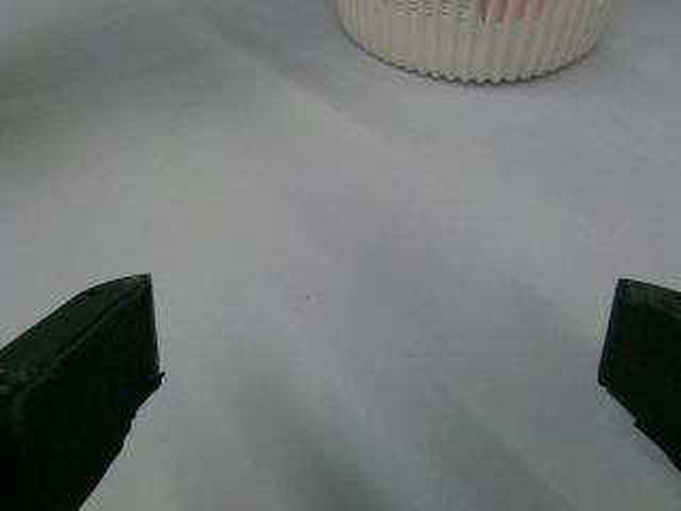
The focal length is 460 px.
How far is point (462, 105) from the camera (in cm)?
21.6
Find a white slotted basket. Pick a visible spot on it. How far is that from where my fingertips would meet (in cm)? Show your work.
Where the fingertips would meet: pixel (367, 282), depth ≈ 11.2 cm
White slotted basket: pixel (458, 39), depth ≈ 20.7 cm
Ahead = object depth - fingertip depth = 20.7 - 11.2 = 9.5 cm
Right of the fingertips ≈ 4.8 cm
Down from the fingertips ≈ -10.3 cm
Straight-line distance = sqrt(ahead^2 + right^2 + down^2) = sqrt(9.5^2 + 4.8^2 + (-10.3)^2) = 14.8 cm
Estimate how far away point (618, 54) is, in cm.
23.0
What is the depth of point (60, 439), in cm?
6.0
